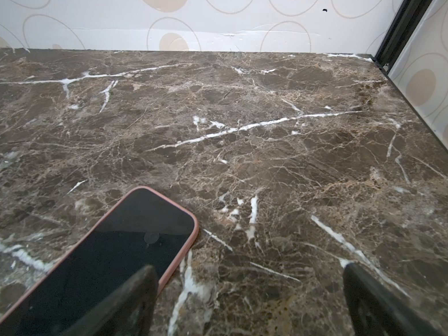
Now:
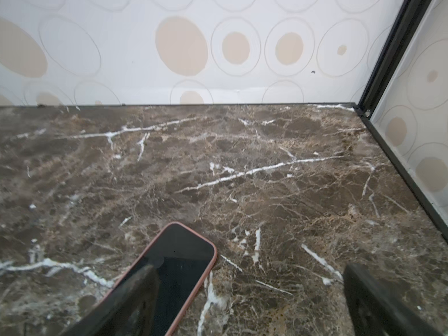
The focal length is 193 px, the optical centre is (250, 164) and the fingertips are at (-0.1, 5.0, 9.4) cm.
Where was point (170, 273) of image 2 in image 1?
[132, 254]
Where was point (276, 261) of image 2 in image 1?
[278, 237]
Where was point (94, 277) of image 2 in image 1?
[26, 259]
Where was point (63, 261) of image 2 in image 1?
out of view
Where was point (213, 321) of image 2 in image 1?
[191, 318]
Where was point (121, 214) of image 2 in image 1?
[73, 176]
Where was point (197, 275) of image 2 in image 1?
[170, 256]
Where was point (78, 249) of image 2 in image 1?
[8, 221]
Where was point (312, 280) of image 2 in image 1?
[326, 262]
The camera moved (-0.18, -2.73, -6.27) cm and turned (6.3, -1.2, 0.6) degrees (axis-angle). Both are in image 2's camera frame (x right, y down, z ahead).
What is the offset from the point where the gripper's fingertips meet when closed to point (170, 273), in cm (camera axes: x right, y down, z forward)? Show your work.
Same point in image 1: (132, 254)
Lens distortion: small
Corrected for the turn = (132, 254) rotated by (-6.3, 1.2, -0.6) degrees = (132, 281)
Shift in x = 132 - 170 = -38 px
Pixels from centre = 132 - 250 = -118 px
Depth = (focal length * move right - pixels from centre * move ahead) / shift = (193 * (-0.18) - (-118) * (-6.27)) / (-38) = (-34.74 - 739.86) / (-38) = -774.6 / (-38) = 20.4 cm
Right of the camera: about -8.5 cm
Down from the camera: about 10.8 cm
Offset = (right, down, depth) - fingertips = (-8.5, 10.8, 20.4) - (-0.1, 5.0, 9.4) = (-8.4, 5.8, 11.0) cm
Would closing now pinch that exact spot? no
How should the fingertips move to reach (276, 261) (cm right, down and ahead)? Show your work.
Same point in image 1: (278, 237)
Lens distortion: small
Corrected for the turn = (278, 237) rotated by (-6.3, 1.2, -0.6) degrees = (285, 262)
Shift in x = 285 - 276 = 9 px, too small to triangulate
Depth: about 21.9 cm
Right of the camera: about 3.0 cm
Down from the camera: about 10.3 cm
Offset = (right, down, depth) - fingertips = (3.0, 10.3, 21.9) - (-0.1, 5.0, 9.4) = (3.1, 5.3, 12.5) cm
Would closing now pinch that exact spot? no
